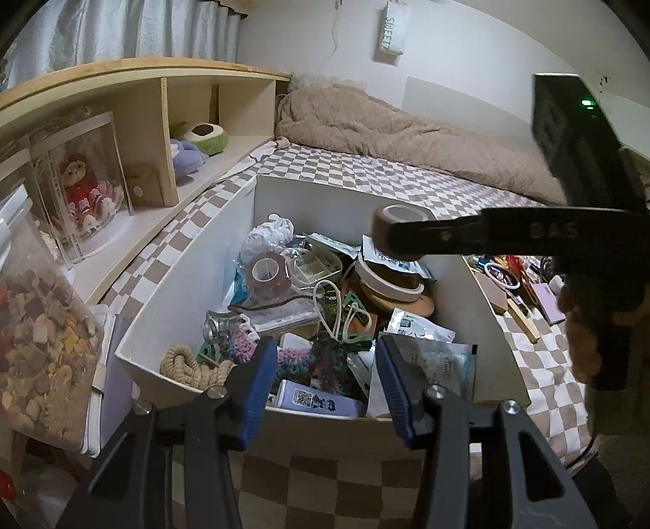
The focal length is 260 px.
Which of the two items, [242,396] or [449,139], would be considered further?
[449,139]

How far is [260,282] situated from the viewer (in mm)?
255

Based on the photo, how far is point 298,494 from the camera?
0.146m

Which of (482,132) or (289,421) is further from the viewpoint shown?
(482,132)

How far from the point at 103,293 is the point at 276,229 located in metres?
0.267

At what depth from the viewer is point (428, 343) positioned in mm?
194

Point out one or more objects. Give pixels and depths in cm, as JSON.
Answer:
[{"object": "roll", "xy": [382, 231], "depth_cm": 15.6}, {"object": "beige blanket", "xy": [412, 143], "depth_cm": 97.0}]

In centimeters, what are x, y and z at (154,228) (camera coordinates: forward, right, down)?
(36.9, -28.8, -6.4)

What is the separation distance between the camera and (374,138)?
957mm

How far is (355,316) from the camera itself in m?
0.257

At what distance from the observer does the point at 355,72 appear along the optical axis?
103.8 centimetres

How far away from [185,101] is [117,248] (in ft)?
2.137

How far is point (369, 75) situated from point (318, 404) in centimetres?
138.2

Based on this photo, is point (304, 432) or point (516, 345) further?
point (516, 345)

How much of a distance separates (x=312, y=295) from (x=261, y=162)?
1.997 feet

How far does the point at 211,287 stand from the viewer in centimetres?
24.7

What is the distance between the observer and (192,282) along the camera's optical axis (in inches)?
7.84

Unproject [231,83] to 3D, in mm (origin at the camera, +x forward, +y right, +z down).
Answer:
(823, -378, -744)
